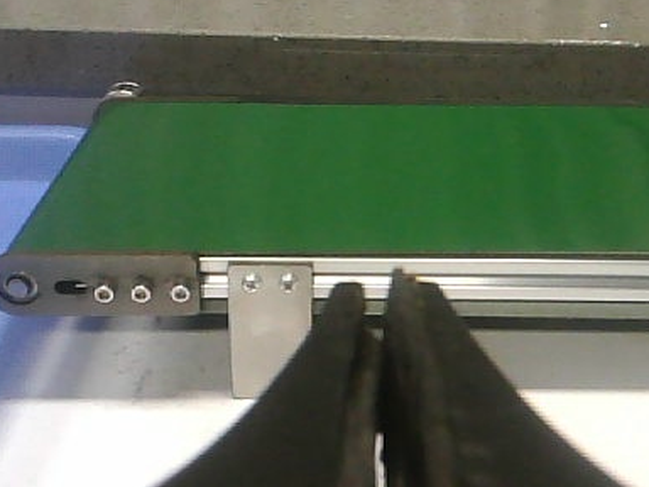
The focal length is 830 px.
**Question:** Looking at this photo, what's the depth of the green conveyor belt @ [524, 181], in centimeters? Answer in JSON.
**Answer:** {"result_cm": 38.4}

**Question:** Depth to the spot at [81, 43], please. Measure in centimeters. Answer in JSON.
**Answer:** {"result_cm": 49.5}

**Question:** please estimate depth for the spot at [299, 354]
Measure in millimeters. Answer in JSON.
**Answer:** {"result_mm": 100}

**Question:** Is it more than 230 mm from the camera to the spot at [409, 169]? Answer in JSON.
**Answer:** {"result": true}

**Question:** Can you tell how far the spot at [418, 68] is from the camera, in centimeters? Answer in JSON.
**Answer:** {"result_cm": 49.6}

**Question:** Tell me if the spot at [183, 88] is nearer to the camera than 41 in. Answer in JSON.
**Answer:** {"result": true}

